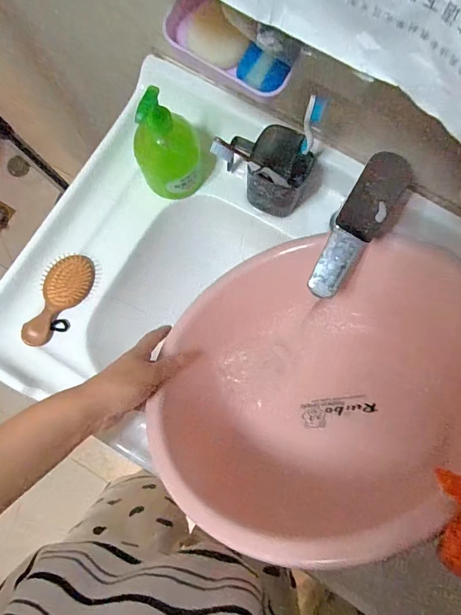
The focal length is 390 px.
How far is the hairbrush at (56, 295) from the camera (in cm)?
52.6
